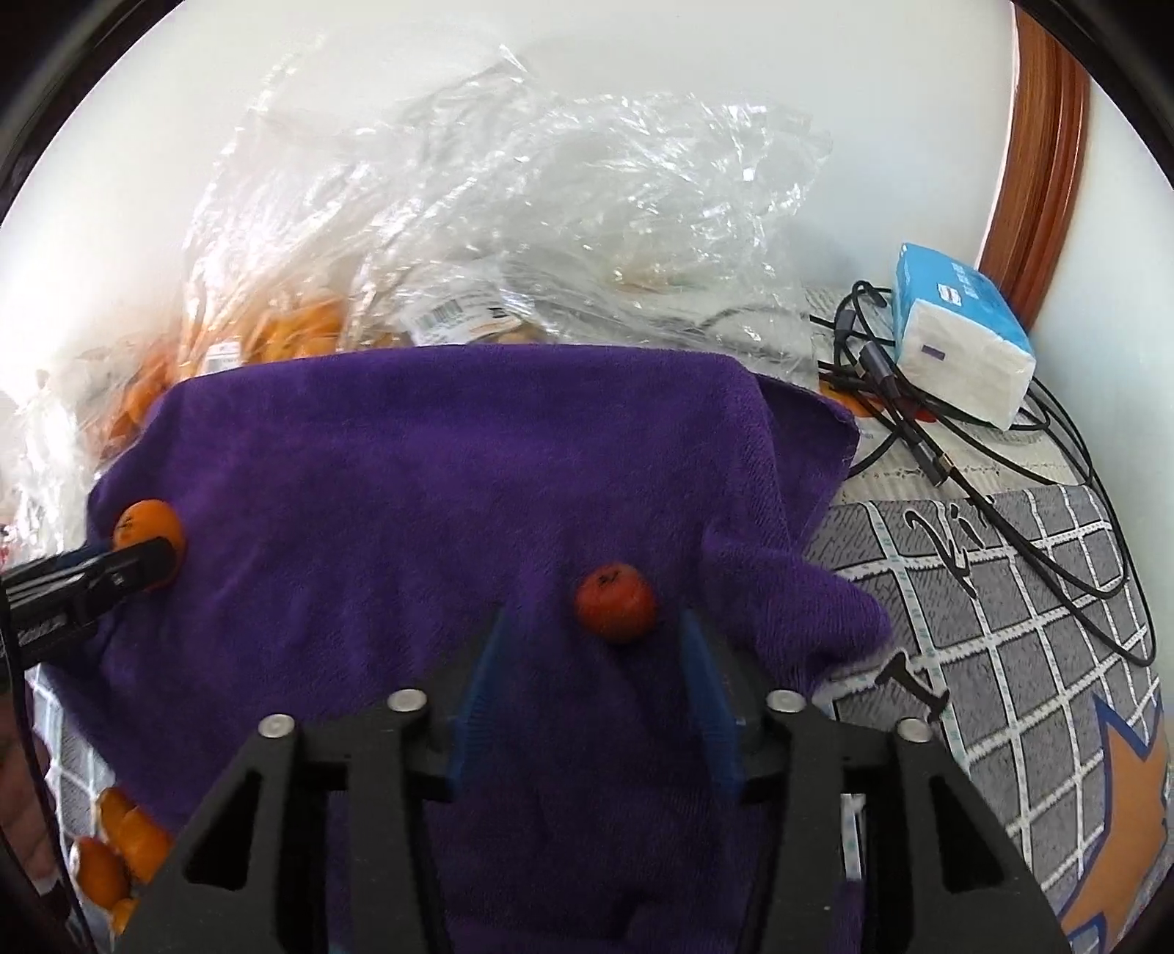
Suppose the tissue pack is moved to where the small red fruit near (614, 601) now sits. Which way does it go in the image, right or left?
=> left
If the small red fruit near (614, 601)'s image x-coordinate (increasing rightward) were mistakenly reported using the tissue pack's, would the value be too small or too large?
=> too large
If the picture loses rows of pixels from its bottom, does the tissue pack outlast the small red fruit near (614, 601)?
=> yes
